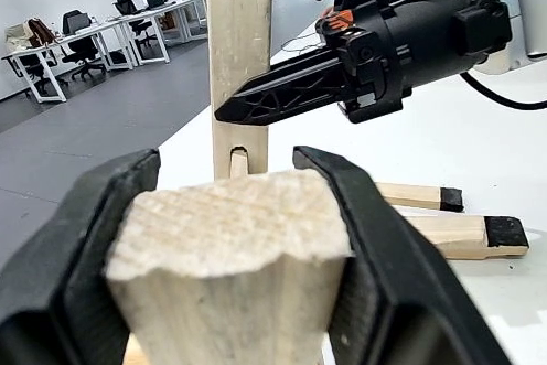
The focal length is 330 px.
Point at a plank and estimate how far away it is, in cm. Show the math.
Position in the image: (221, 266)
Edges: (118, 304), (339, 281)
Size in pixels = √((339 − 118)² + (304 − 281)²) = 222 px
Actual size ≈ 4.1 cm
Depth = focal length × actual size ÷ size in pixels = 330 × 4.1 ÷ 222 = 6.1 cm
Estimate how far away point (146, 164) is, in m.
0.08
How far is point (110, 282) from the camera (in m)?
0.06
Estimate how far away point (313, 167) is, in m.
0.08
